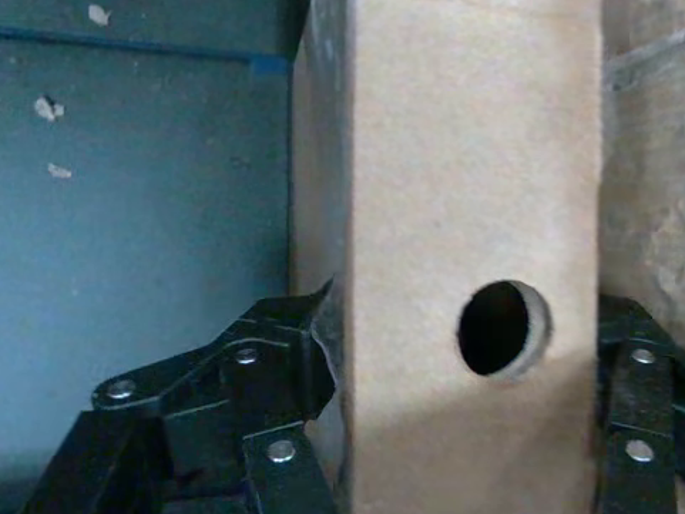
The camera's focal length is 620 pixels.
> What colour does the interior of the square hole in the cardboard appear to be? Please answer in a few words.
The hole is round, with a dark interior.
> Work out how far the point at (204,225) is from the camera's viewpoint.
Around 10.3 inches
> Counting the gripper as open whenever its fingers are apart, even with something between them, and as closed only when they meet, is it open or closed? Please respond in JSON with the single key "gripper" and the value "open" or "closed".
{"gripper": "open"}
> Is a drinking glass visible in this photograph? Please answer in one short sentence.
No, there is no drinking glass visible in the photograph.
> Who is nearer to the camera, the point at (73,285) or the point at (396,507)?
The point at (396,507)
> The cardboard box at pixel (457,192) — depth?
Around 4.5 inches
